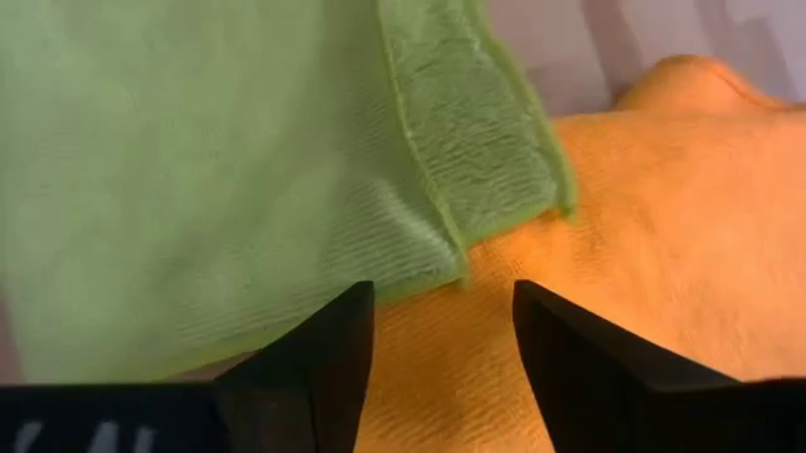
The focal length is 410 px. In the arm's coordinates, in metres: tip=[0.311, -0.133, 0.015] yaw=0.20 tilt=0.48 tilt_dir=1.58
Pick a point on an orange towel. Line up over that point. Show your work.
Orange towel: pixel (678, 256)
Spot straight below the gripper: (446, 296)
Error right in the picture ≈ 0.076 m
Error up in the picture ≈ 0.012 m
Picture right, in the arm's axes = (cos(yaw), sin(yaw)) = (cos(0.20), sin(0.20)) = (0.980, 0.199)
Picture up, in the arm's axes = (-sin(yaw), cos(yaw)) = (-0.199, 0.980)
Move = error right · picture right + error up · picture up = 0.076 · (0.980, 0.199) + 0.012 · (-0.199, 0.980) = (0.072, 0.027) m
New position = tip + move = (0.311, -0.133) + (0.072, 0.027) = (0.383, -0.106) m
Length of the move = √(0.072² + 0.027²) = 0.077 m
Lined up already (within 0.02 m)? 0.077 ≥ 0.02, so no
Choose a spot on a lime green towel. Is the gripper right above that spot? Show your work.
Lime green towel: pixel (270, 151)
Spot straight below the gripper: (446, 296)
Error right in the picture ≈ -0.055 m
Error up in the picture ≈ 0.046 m
Picture right, in the arm's axes = (cos(yaw), sin(yaw)) = (cos(0.20), sin(0.20)) = (0.980, 0.199)
Picture up, in the arm's axes = (-sin(yaw), cos(yaw)) = (-0.199, 0.980)
Move = error right · picture right + error up · picture up = -0.055 · (0.980, 0.199) + 0.046 · (-0.199, 0.980) = (-0.063, 0.034) m
New position = tip + move = (0.311, -0.133) + (-0.063, 0.034) = (0.248, -0.099) m
Length of the move = √((-0.063)² + 0.034²) = 0.072 m
Lined up (within 0.02 m)? 0.072 ≥ 0.02, so no
